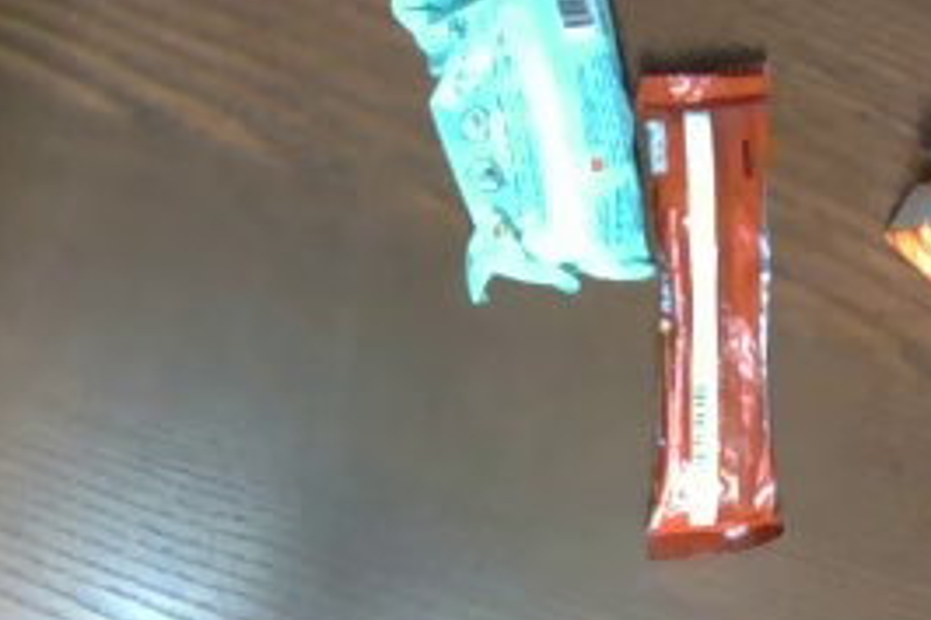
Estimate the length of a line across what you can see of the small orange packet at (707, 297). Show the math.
Physical size ≈ 17.7 cm
Edges: (701, 76), (716, 553)
Size in the image = √((716 - 701)² + (553 - 76)²) = 477 px
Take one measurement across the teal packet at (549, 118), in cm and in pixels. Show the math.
Physical size ≈ 6.7 cm
Edges: (442, 139), (628, 104)
Size in the image = √((628 - 442)² + (139 - 104)²) = 189 px
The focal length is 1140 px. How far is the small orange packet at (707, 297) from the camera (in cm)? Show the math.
Distance = focal length × physical size / size in the image = 1140 × 17.7 / 477 = 42.3 cm
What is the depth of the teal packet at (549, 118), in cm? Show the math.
Distance = focal length × physical size / size in the image = 1140 × 6.7 / 189 = 40.4 cm
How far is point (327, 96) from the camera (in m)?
0.418
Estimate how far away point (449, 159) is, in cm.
42.1
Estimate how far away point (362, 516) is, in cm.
42.7
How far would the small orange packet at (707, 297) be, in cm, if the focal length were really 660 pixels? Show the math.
Distance = focal length × physical size / size in the image = 660 × 17.7 / 477 = 24.5 cm
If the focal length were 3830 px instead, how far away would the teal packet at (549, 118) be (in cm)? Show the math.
Distance = focal length × physical size / size in the image = 3830 × 6.7 / 189 = 135.8 cm
